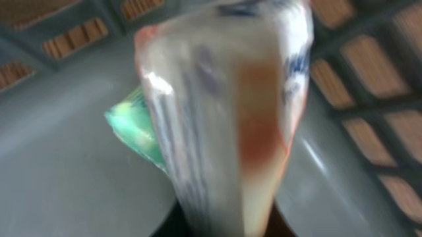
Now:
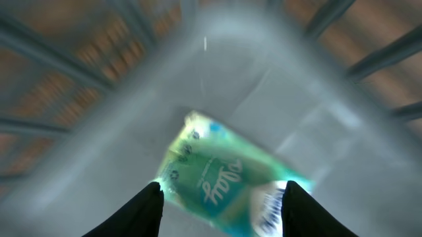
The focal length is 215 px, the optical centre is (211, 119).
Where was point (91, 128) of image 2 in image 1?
[11, 107]
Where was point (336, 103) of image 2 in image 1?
[314, 139]
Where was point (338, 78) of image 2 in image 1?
[322, 113]
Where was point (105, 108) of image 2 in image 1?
[36, 86]
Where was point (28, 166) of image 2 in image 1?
out of view
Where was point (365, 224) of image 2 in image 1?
out of view
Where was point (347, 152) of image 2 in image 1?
[314, 195]
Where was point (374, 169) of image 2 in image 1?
[337, 219]
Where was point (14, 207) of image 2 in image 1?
out of view
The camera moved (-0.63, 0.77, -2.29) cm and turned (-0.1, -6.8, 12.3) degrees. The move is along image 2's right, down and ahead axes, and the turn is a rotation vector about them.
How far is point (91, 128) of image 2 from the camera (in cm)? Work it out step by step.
Same point in image 1: (11, 107)
Lens distortion: small
Corrected for the turn = (11, 107) rotated by (0.1, 6.8, -12.3) degrees = (56, 144)
Shift in x = 56 − 91 = -35 px
Pixels from centre = 56 − 211 = -155 px
Depth = (focal length × move right − pixels from centre × move ahead) ÷ shift = (215 × (-0.63) − (-155) × (-2.29)) ÷ (-35) = (-135.45 − 354.95) ÷ (-35) = -490.4 ÷ (-35) = 14.0 cm
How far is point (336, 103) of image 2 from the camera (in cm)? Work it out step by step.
Same point in image 1: (314, 139)
Lens distortion: small
Corrected for the turn = (314, 139) rotated by (0.1, 6.8, -12.3) degrees = (349, 113)
Shift in x = 349 − 336 = 13 px
Pixels from centre = 349 − 211 = 138 px
Depth = (focal length × move right − pixels from centre × move ahead) ÷ shift = (215 × (-0.63) − 138 × (-2.29)) ÷ 13 = (-135.45 − (-316.02)) ÷ 13 = 180.57 ÷ 13 = 13.9 cm
